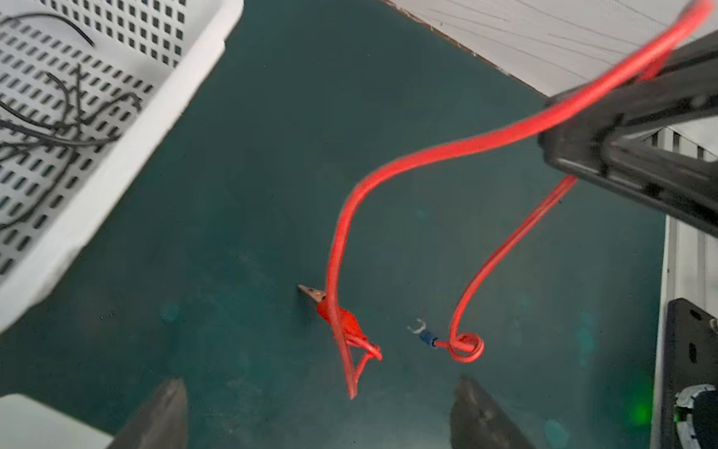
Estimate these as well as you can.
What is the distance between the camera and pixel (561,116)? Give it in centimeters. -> 11.0 cm.
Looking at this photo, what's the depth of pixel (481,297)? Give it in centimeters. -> 35.1 cm.
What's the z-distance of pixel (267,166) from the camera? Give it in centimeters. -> 33.7 cm.
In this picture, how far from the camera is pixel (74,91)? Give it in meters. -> 0.301 m.
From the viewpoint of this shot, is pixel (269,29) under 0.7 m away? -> Yes.
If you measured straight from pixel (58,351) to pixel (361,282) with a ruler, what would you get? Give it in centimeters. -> 20.3 cm.
